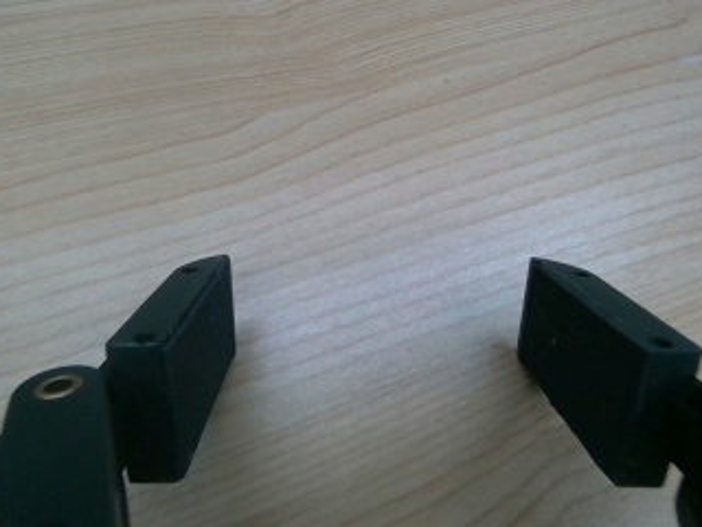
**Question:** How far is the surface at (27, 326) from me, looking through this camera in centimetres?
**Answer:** 11.2 centimeters

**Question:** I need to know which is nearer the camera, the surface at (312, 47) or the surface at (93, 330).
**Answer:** the surface at (93, 330)

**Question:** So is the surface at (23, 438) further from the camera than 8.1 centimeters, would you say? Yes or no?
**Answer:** no

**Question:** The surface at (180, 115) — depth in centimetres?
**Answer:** 14.6 centimeters

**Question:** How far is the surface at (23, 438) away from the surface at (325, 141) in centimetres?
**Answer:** 11.1 centimeters

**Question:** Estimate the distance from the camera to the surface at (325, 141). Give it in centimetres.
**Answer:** 14.3 centimeters

